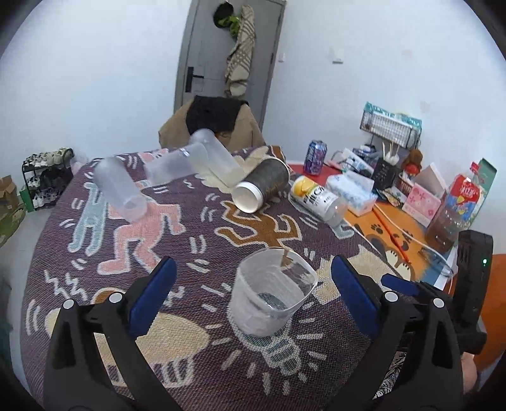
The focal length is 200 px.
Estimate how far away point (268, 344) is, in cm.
18.7
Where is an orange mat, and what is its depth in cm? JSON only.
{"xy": [396, 232], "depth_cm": 44.0}
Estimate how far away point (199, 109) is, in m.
0.957
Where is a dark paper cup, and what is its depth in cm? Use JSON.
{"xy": [264, 187], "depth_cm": 38.7}
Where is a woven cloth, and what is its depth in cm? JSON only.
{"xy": [196, 240], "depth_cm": 31.3}
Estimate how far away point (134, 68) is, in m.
1.099
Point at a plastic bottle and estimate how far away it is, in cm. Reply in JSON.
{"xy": [318, 199], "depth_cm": 39.9}
